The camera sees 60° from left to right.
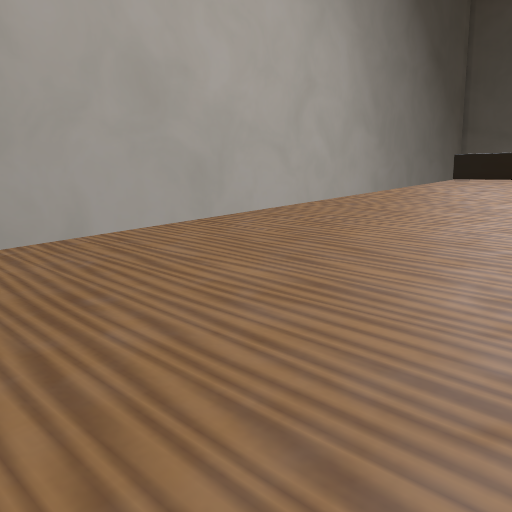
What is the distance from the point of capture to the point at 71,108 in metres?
1.822

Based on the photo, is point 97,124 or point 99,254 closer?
point 99,254

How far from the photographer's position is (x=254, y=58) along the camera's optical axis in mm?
2526

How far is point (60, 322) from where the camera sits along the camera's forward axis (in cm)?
32.5

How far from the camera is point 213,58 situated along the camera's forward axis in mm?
2315

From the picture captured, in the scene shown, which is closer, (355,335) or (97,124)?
(355,335)

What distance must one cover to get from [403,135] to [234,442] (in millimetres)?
4153

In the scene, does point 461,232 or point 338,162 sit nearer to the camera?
point 461,232

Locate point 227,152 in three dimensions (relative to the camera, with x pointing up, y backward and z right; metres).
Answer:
(0.576, -2.467, -0.159)

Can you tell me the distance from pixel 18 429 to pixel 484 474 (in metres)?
0.189

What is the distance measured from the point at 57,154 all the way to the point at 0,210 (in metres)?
0.315

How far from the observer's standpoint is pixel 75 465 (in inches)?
6.70

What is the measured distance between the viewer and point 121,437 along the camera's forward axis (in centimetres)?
18.6

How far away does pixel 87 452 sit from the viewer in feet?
0.582

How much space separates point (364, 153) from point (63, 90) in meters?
2.379

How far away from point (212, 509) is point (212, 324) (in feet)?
0.553

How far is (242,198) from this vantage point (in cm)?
259.7

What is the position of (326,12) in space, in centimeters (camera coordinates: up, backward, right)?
(161.8, -294.4, 46.8)

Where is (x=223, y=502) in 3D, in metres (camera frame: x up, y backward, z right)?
(-0.083, -0.149, -0.011)

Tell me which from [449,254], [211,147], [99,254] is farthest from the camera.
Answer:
[211,147]

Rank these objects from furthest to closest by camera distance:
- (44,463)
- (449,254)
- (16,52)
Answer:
(16,52) > (449,254) > (44,463)

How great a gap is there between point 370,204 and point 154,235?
21.12 inches

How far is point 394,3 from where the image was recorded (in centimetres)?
355.4
